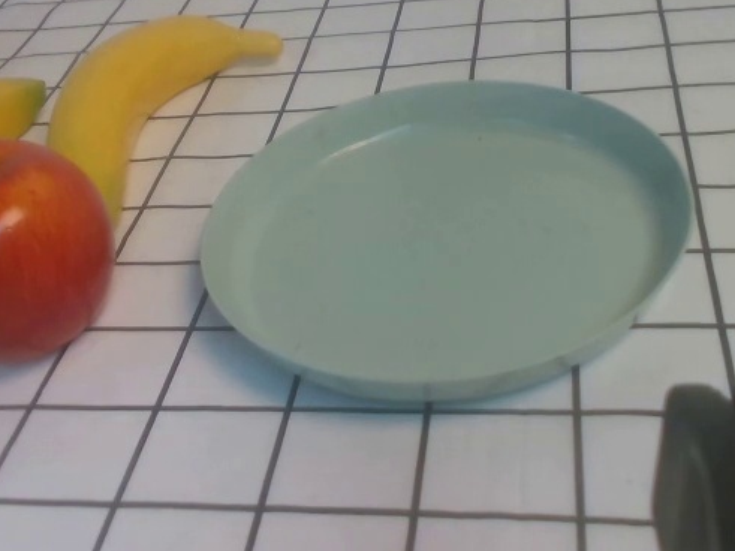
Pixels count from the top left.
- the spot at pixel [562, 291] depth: 33.4 centimeters
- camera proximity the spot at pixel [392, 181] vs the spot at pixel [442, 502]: The spot at pixel [442, 502]
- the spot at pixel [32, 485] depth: 30.5 centimeters
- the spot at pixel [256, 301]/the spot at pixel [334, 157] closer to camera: The spot at pixel [256, 301]
